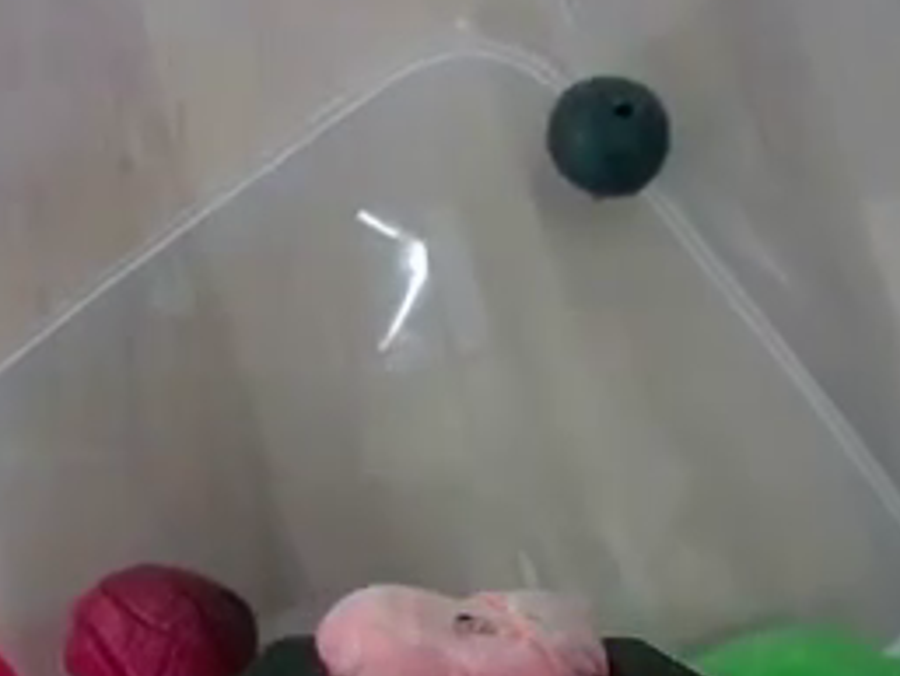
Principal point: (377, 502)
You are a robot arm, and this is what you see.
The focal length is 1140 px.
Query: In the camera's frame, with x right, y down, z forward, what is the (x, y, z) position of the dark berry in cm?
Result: (2.9, -4.6, 14.2)
